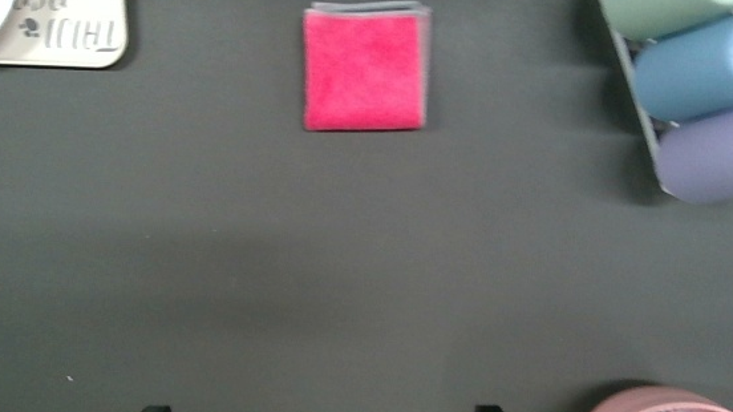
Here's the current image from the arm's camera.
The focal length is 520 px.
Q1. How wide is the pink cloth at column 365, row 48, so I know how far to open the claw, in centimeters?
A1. 11.9 centimeters

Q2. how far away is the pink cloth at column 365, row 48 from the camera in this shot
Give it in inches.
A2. 19.7 inches

